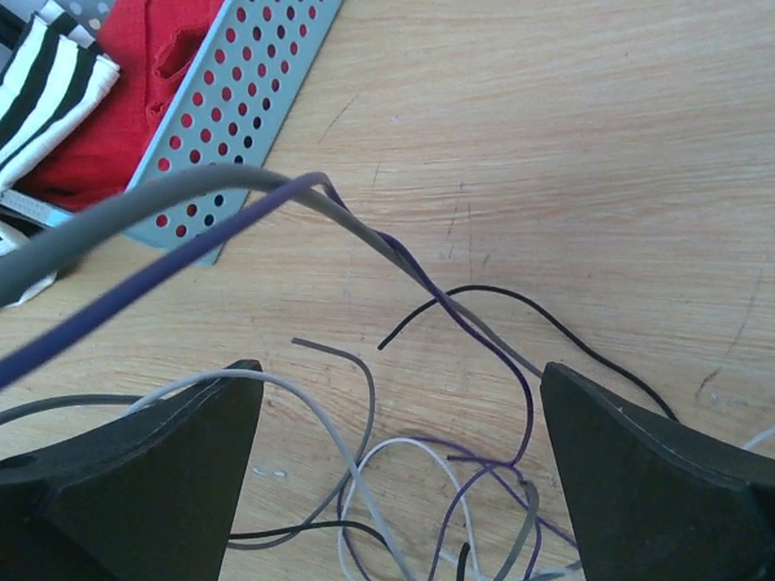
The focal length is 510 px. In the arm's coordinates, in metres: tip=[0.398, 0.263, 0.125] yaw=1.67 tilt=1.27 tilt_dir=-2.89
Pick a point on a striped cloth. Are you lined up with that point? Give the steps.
Striped cloth: at (58, 74)
Where the gripper would land if lowered vertically: (511, 422)
Error right in the image: about -0.281 m
Error up in the image: about 0.250 m
Image right, in the arm's axes = (cos(yaw), sin(yaw)) = (cos(1.67), sin(1.67)) = (-0.099, 0.995)
Image up, in the arm's axes = (-sin(yaw), cos(yaw)) = (-0.995, -0.099)
Move = error right * image right + error up * image up = -0.281 * (-0.099, 0.995) + 0.250 * (-0.995, -0.099) = (-0.221, -0.304) m
Target = tip + move = (0.398, 0.263) + (-0.221, -0.304) = (0.177, -0.041) m
Distance to move = sqrt((-0.221)^2 + (-0.304)^2) = 0.376 m
Lined up (within 0.02 m)? 0.376 >= 0.02, so no
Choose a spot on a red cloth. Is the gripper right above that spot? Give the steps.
Red cloth: at (173, 35)
Where the gripper would land if lowered vertically: (511, 422)
Error right in the image: about -0.165 m
Error up in the image: about 0.232 m
Image right, in the arm's axes = (cos(yaw), sin(yaw)) = (cos(1.67), sin(1.67)) = (-0.099, 0.995)
Image up, in the arm's axes = (-sin(yaw), cos(yaw)) = (-0.995, -0.099)
Move = error right * image right + error up * image up = -0.165 * (-0.099, 0.995) + 0.232 * (-0.995, -0.099) = (-0.215, -0.187) m
Target = tip + move = (0.398, 0.263) + (-0.215, -0.187) = (0.183, 0.076) m
Distance to move = sqrt((-0.215)^2 + (-0.187)^2) = 0.285 m
Lined up (within 0.02 m)? 0.285 >= 0.02, so no
